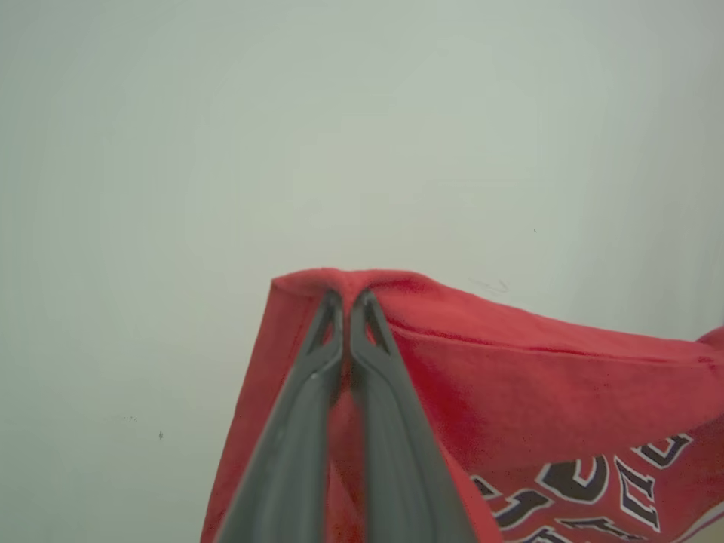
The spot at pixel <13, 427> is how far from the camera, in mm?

301mm

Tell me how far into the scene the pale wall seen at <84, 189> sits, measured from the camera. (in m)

0.306m

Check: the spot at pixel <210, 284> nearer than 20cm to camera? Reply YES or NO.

NO

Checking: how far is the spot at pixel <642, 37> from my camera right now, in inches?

27.1in

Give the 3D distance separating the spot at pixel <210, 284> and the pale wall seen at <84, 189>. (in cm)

14.0cm

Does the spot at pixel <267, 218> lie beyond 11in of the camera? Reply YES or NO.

YES

